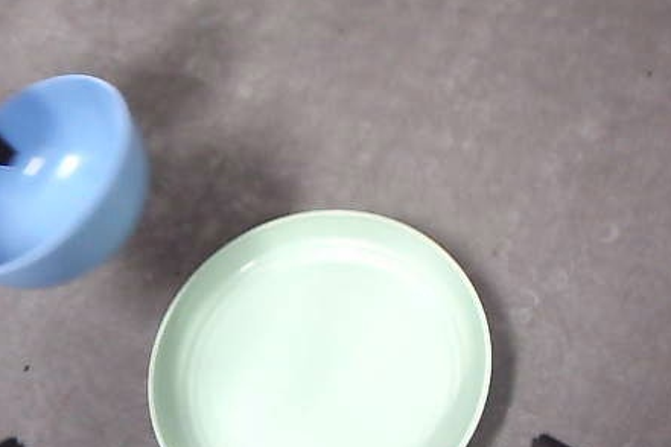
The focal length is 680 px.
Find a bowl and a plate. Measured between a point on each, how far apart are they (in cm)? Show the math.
Bowl: pixel (44, 183), depth ≈ 43.4 cm
Plate: pixel (321, 367), depth ≈ 41.4 cm
Gap across the image ≈ 20.8 cm
Depth gap = 43.4 − 41.4 = 2.0 cm
Straight-line distance = √(gap across the image² + depth gap²) = √(20.8² + 2.0²) = 20.9 cm
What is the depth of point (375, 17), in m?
0.55
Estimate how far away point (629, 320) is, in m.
0.38
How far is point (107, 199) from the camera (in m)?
0.35
